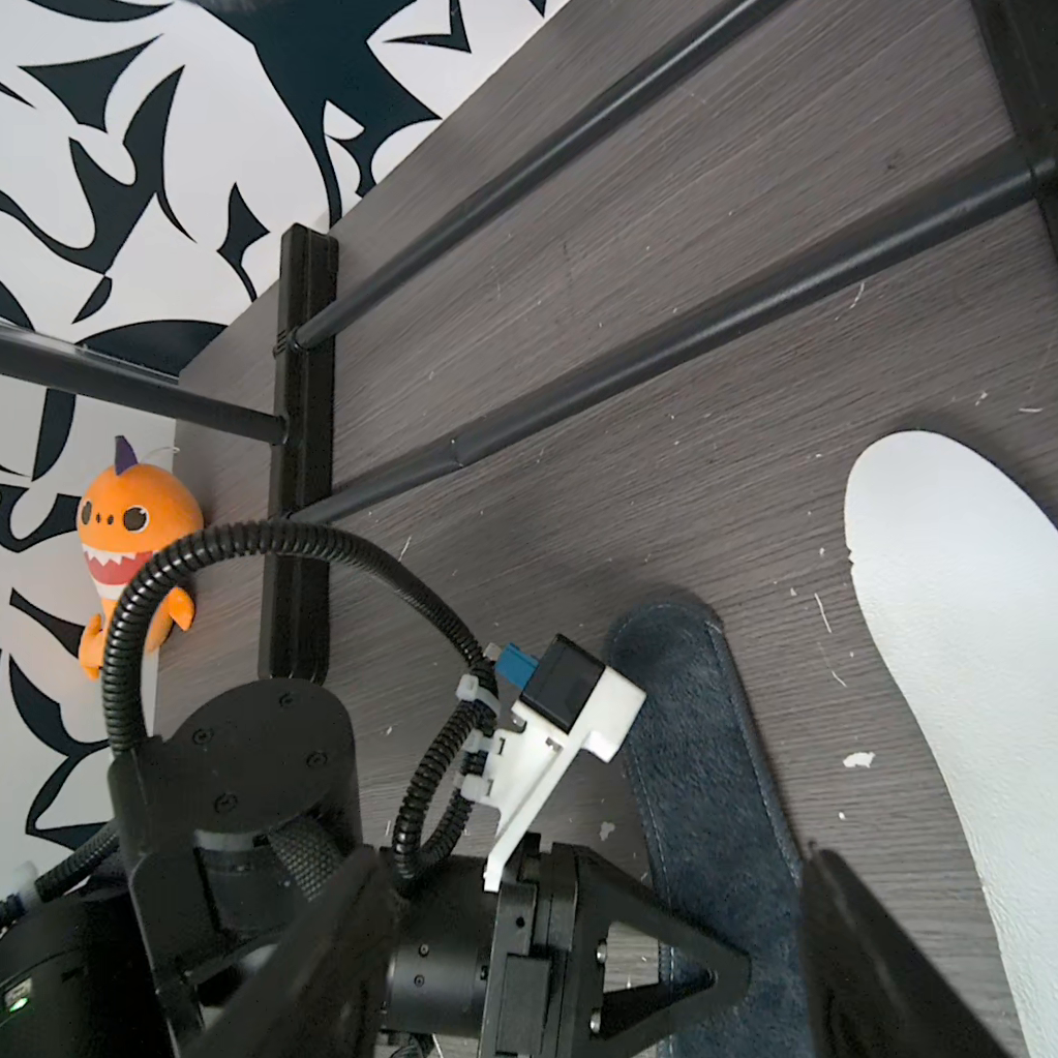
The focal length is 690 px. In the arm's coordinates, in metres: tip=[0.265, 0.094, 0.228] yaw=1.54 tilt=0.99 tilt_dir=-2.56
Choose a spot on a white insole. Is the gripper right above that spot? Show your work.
White insole: pixel (983, 611)
Going straight down, the gripper lands at: (994, 778)
Offset right in the picture ≈ 0.004 m
Offset up in the picture ≈ 0.053 m
Picture right, in the arm's axes = (cos(yaw), sin(yaw)) = (cos(1.54), sin(1.54)) = (0.031, 1.000)
Picture up, in the arm's axes = (-sin(yaw), cos(yaw)) = (-1.000, 0.031)
Move = offset right * picture right + offset up * picture up = 0.004 * (0.031, 1.000) + 0.053 * (-1.000, 0.031) = (-0.053, 0.006) m
New position = tip + move = (0.265, 0.094) + (-0.053, 0.006) = (0.212, 0.100) m
Length of the move = sqrt((-0.053)^2 + 0.006^2) = 0.053 m
Lined up (within 0.02 m)? 0.053 >= 0.02, so no
